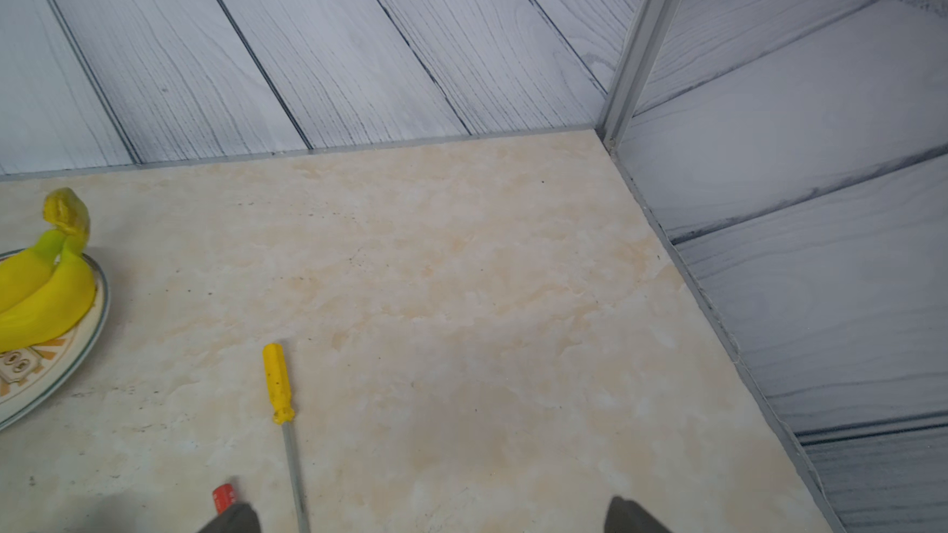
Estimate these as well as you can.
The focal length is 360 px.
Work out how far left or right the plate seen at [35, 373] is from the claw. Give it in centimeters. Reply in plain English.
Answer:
Looks like 34.9 cm to the left.
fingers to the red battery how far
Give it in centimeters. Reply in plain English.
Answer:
It measures 24.0 cm.
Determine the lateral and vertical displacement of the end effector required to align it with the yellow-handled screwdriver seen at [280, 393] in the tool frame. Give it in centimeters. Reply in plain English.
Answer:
It's 12.8 cm to the left and 11.0 cm down.
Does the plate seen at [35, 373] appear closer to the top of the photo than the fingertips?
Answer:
Yes.
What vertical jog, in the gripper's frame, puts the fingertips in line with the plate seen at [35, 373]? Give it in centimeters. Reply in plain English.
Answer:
The up/down move of the end effector in its own frame that lines it up with the plate seen at [35, 373] is 10.5 cm down.
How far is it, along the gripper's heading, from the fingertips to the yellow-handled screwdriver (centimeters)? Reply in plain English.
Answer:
It's 17.1 cm.
